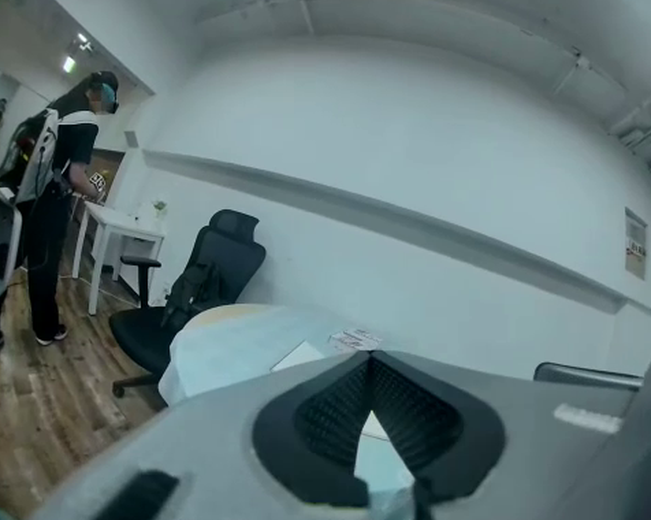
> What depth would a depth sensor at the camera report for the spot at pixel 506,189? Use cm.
around 89.4 centimetres
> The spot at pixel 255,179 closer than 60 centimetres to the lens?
no
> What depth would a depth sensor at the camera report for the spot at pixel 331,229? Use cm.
around 133.2 centimetres
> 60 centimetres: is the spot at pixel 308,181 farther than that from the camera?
yes
